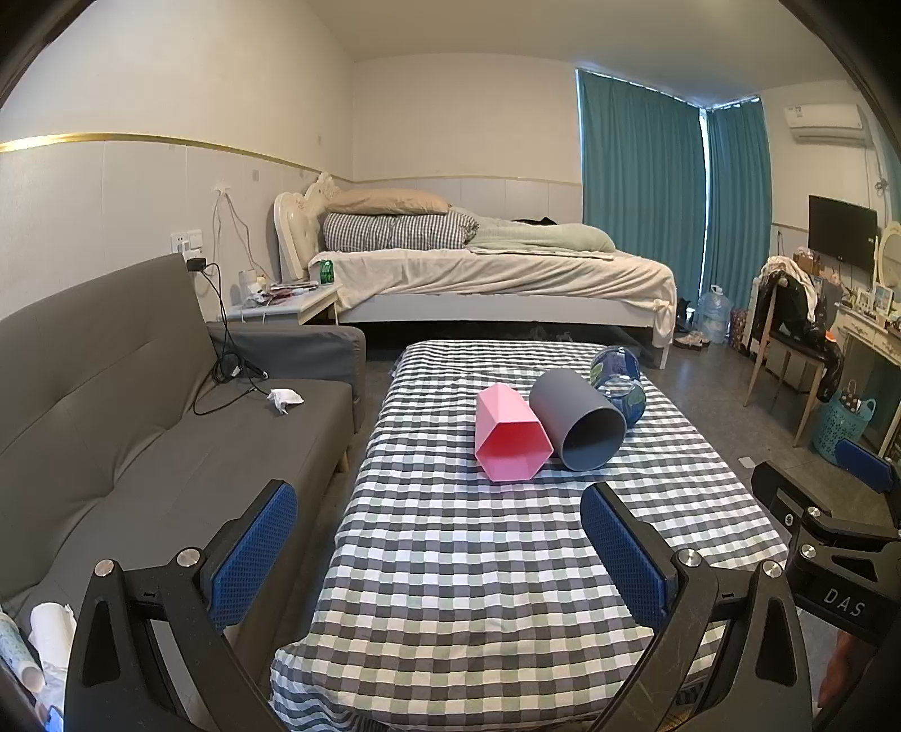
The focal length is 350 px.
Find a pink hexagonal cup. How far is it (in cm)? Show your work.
Position in the image: (507, 433)
Edge pixels: (474, 454), (535, 416)
Size in the image = sqrt((535 - 474)^2 + (454 - 416)^2) = 72 px
Physical size ≈ 6.1 cm
Distance from the camera = focal length * physical size / size in the image = 350 * 6.1 / 72 = 29.7 cm
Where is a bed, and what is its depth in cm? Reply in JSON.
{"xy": [479, 270], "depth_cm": 159.4}
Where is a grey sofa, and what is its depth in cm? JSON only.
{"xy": [141, 422], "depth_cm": 62.9}
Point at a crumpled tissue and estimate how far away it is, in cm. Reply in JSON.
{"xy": [285, 400], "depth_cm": 80.0}
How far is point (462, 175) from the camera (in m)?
2.68
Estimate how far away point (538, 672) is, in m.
0.14
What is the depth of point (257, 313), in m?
1.14
